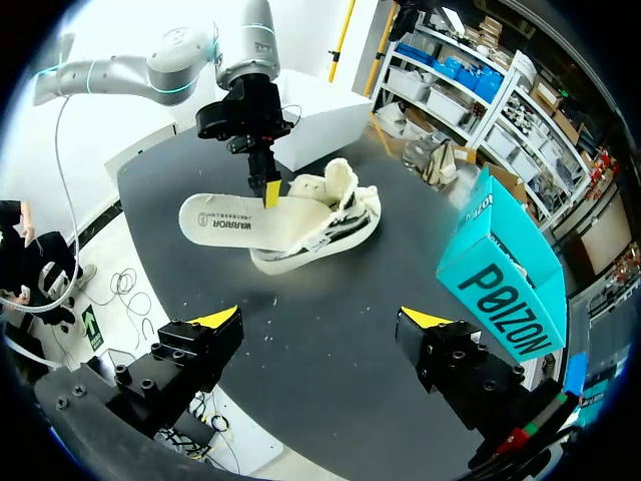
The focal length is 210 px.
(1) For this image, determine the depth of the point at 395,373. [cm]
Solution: Around 27.1 centimeters
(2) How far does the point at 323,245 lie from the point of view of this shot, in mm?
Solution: Around 319 millimeters
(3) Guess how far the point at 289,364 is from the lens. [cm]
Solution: Around 25.7 centimeters
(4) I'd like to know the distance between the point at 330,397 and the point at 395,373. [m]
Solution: Around 0.110 meters
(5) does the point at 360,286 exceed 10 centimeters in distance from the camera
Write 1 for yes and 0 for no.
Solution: 1
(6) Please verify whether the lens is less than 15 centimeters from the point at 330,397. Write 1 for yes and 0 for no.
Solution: 0
